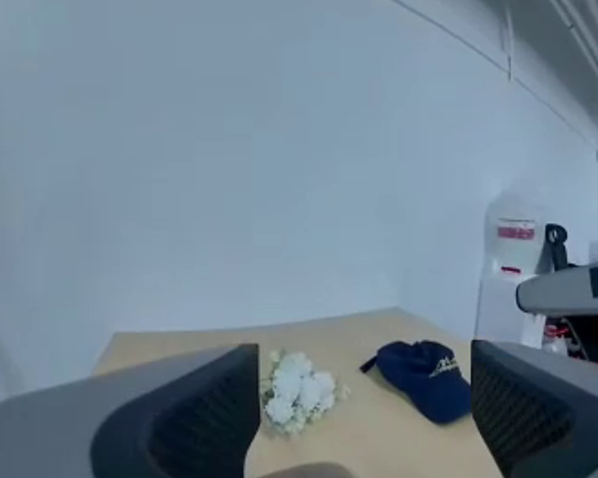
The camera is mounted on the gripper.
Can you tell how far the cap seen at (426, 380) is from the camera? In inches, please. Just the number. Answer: 20.4
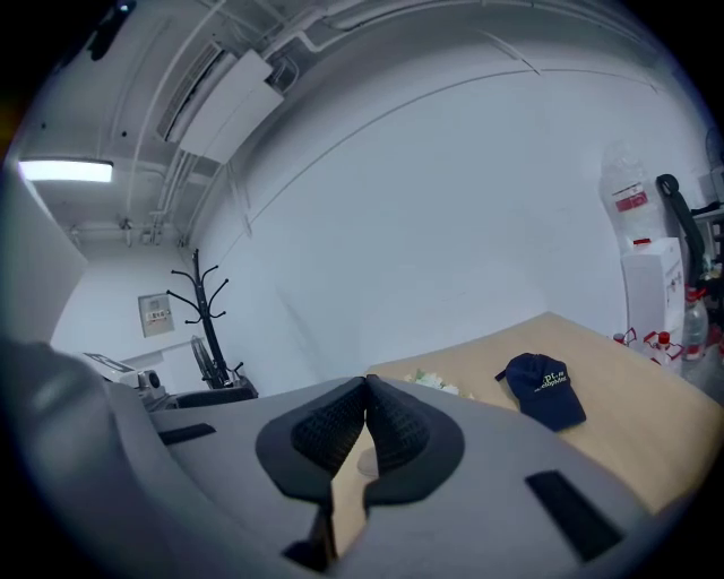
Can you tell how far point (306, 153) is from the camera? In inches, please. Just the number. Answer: 45.1
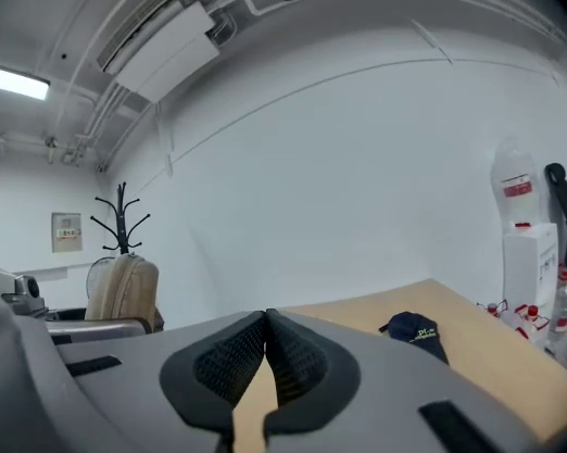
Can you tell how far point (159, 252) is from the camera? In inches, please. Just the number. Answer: 60.1
